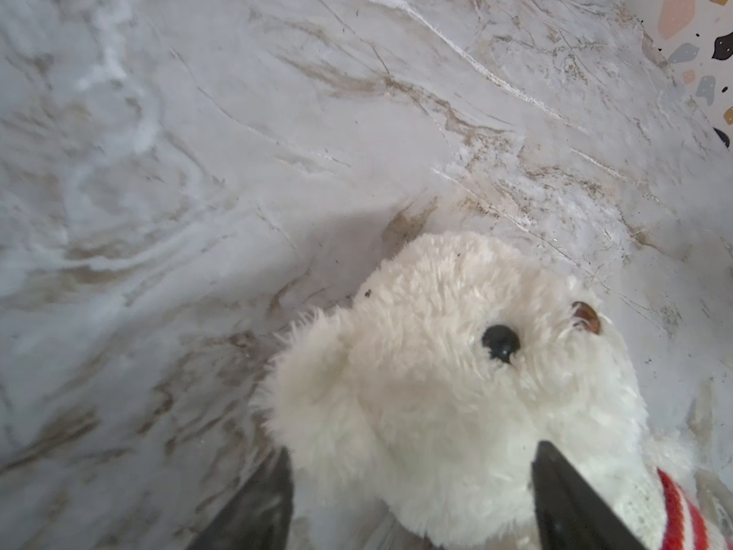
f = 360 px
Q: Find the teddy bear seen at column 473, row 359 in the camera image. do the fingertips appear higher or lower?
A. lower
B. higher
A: A
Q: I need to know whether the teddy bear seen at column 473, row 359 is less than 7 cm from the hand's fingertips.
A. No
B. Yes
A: B
